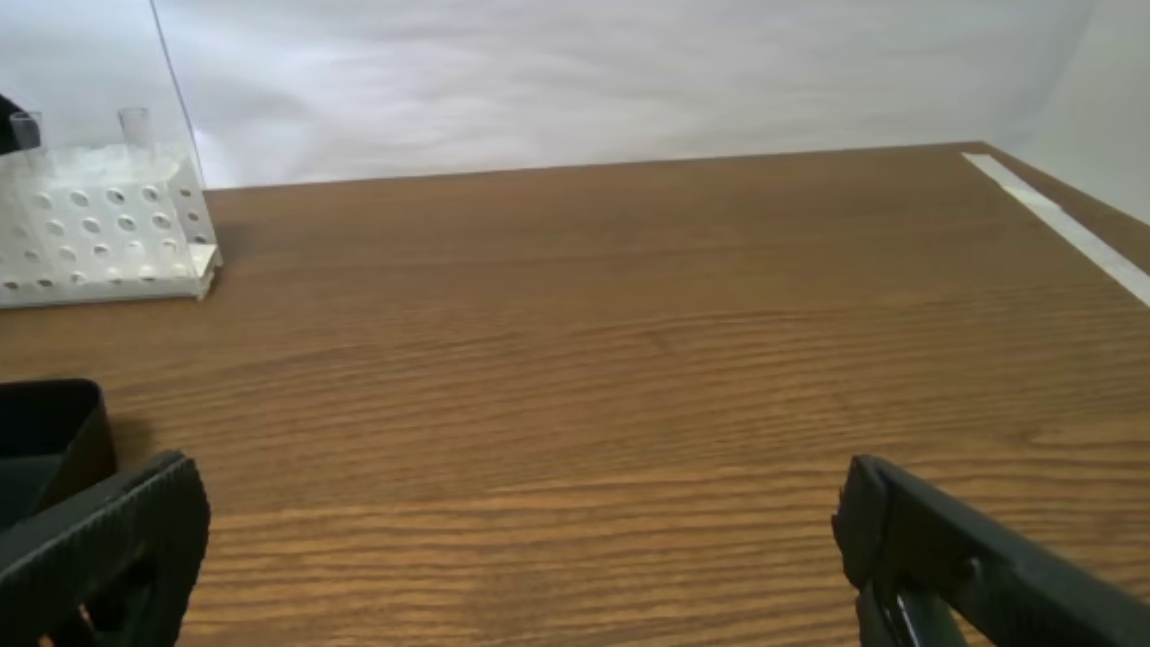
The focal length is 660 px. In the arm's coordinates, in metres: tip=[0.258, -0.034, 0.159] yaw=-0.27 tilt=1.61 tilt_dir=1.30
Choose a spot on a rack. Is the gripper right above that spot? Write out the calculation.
Rack: pixel (61, 227)
Spot straight below the gripper: below the picture
Error right in the picture: about -0.321 m
Error up in the picture: about 0.291 m
Picture right, in the arm's axes = (cos(yaw), sin(yaw)) = (cos(-0.27), sin(-0.27)) = (0.964, -0.267)
Picture up, in the arm's axes = (-sin(yaw), cos(yaw)) = (0.267, 0.964)
Move = error right * picture right + error up * picture up = -0.321 * (0.964, -0.267) + 0.291 * (0.267, 0.964) = (-0.232, 0.366) m
New position = tip + move = (0.258, -0.034) + (-0.232, 0.366) = (0.026, 0.332) m
Distance to move = sqrt((-0.232)^2 + 0.366^2) = 0.433 m
Lined up (within 0.02 m)? 0.433 >= 0.02, so no
